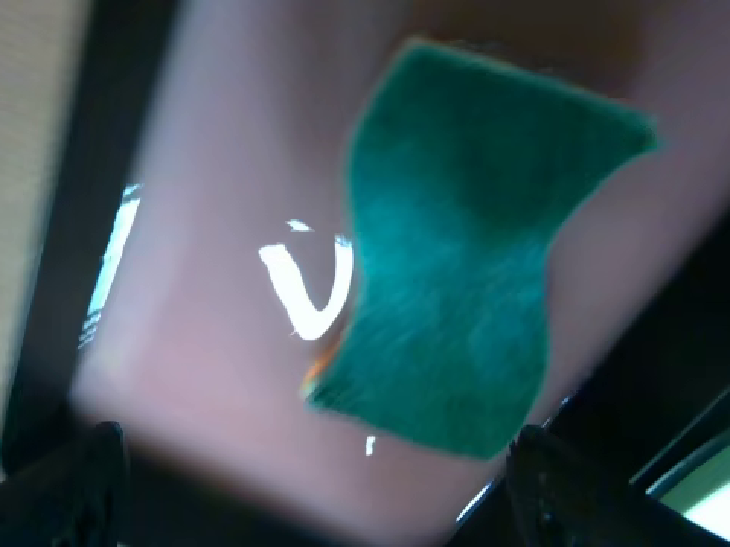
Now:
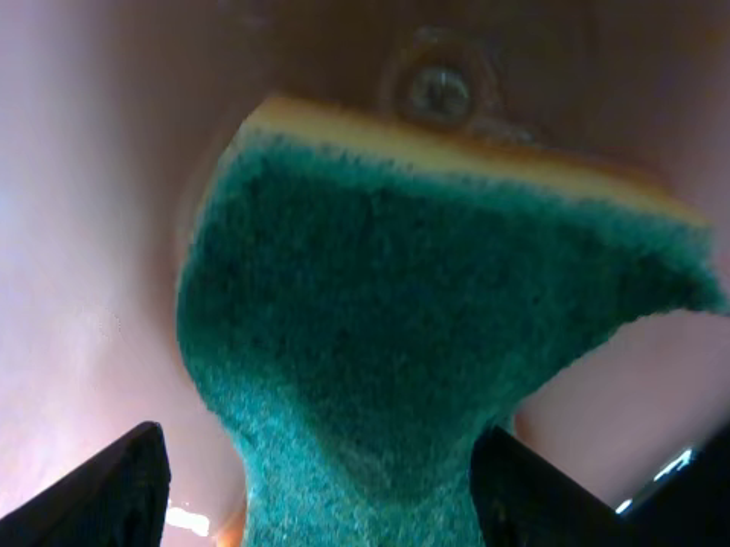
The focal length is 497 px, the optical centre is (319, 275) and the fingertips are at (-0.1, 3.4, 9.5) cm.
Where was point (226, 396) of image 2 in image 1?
[363, 202]
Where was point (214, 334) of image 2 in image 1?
[371, 158]
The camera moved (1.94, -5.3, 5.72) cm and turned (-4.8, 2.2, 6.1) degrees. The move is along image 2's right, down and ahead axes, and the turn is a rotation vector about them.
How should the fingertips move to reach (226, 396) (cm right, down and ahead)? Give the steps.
In image 1: (363, 202)
Lens distortion: small
With the camera's turn undone = (363, 202) rotated by (4.8, -2.2, -6.1) degrees = (334, 156)
Parallax in y = 156 - 396 = -240 px
Pixels from centre = 156 - 275 = -119 px
Depth = (focal length × move down - pixels from centre × move ahead) / parallax = (497 × (-5.3) - (-119) × 5.72) / (-240) = (-2634.1 - (-680.68)) / (-240) = -1953.42 / (-240) = 8.1 cm
Right of the camera = (x - centre x) × depth / focal length = (226 - 319) × 8.1 / 497 = -1.5 cm
Down from the camera = (y - centre y) × depth / focal length = (396 - 275) × 8.1 / 497 = 2.0 cm
From the fingertips = (right, down, depth) - fingertips = (-1.5, 2.0, 8.1) - (-0.1, 3.4, 9.5) = (-1.4, -1.4, -1.4) cm
Would the fingertips close on that exact spot? no
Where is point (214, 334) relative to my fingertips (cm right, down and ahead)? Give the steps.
In image 1: (371, 158)
Lens distortion: small
With the camera's turn undone = (371, 158) rotated by (4.8, -2.2, -6.1) degrees = (338, 110)
Parallax in y = 110 - 334 = -224 px
Pixels from centre = 110 - 275 = -165 px
Depth = (focal length × move down - pixels from centre × move ahead) / parallax = (497 × (-5.3) - (-165) × 5.72) / (-224) = (-2634.1 - (-943.8)) / (-224) = -1690.3 / (-224) = 7.5 cm
Right of the camera = (x - centre x) × depth / focal length = (214 - 319) × 7.5 / 497 = -1.6 cm
Down from the camera = (y - centre y) × depth / focal length = (334 - 275) × 7.5 / 497 = 0.9 cm
From the fingertips = (right, down, depth) - fingertips = (-1.6, 0.9, 7.5) - (-0.1, 3.4, 9.5) = (-1.5, -2.5, -2.0) cm
Would the fingertips close on that exact spot? no
